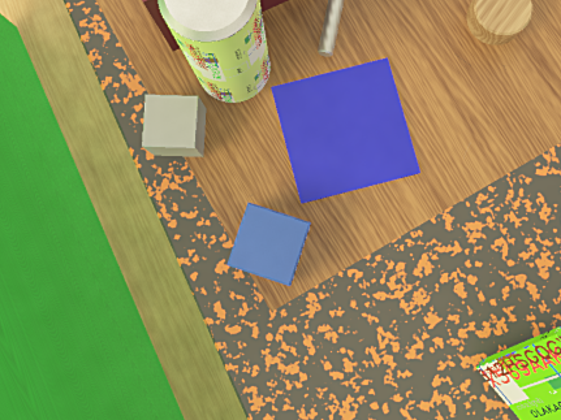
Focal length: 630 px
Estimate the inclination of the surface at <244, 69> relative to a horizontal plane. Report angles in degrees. 90°
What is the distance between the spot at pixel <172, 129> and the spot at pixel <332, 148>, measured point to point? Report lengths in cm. 11.3 centimetres
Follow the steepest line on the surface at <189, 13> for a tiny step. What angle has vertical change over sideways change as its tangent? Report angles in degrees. 0°
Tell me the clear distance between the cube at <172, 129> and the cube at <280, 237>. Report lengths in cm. 5.1 centimetres
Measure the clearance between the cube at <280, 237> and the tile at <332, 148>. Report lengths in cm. 1.3 centimetres
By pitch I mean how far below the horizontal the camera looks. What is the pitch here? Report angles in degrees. 85°
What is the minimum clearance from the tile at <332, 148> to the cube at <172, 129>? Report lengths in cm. 4.9 centimetres
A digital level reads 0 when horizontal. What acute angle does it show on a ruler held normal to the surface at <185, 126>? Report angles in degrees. 90°
